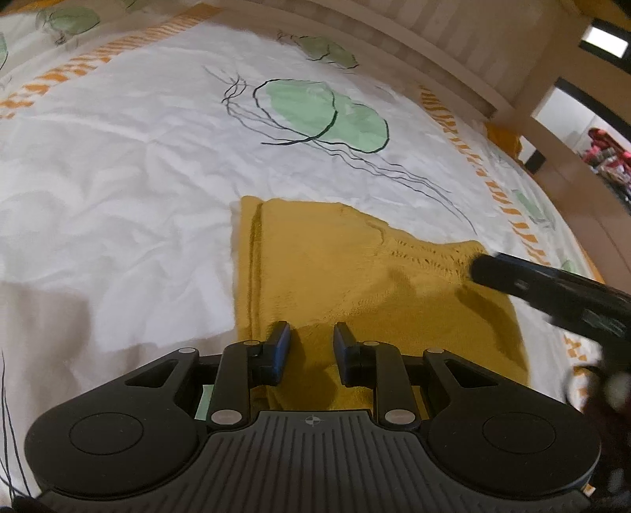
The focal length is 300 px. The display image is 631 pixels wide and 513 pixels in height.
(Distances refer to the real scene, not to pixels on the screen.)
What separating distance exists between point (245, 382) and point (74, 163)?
221 millimetres

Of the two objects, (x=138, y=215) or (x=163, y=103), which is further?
(x=163, y=103)

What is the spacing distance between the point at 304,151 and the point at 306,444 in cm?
30.7

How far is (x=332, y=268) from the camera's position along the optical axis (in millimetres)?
167

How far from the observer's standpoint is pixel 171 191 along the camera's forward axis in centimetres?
19.1

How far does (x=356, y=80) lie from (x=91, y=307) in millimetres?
768

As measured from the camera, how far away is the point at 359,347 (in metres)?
0.099

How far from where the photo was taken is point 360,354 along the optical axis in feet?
0.320

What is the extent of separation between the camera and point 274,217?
19.6 centimetres

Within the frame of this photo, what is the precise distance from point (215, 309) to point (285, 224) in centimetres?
7.4

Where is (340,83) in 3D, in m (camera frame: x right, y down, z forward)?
(0.064, -0.407, 0.568)

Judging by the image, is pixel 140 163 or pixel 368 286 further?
pixel 140 163

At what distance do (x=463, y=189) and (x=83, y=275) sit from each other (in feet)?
1.680

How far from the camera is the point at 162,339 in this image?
0.127 m

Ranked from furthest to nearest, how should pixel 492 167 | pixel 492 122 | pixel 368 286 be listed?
1. pixel 492 122
2. pixel 492 167
3. pixel 368 286

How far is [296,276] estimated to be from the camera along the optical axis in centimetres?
15.9

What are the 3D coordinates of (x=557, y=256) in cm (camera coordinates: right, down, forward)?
(57.4, -1.8, 50.6)

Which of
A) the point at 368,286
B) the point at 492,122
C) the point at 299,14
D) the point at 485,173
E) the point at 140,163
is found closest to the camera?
the point at 368,286

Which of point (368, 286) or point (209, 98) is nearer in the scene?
point (368, 286)

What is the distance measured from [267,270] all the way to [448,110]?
952 mm

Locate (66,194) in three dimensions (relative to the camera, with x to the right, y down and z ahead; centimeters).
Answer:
(-17.1, -4.8, 14.7)

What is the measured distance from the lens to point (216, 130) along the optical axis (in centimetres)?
27.3

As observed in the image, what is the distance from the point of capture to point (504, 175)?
689 millimetres
